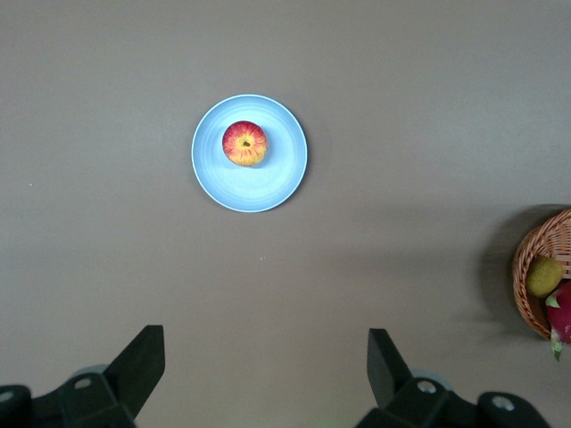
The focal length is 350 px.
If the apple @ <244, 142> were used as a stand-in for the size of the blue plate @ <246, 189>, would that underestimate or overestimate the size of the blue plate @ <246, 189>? underestimate
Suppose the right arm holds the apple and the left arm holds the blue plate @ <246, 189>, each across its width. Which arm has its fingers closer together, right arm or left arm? right arm
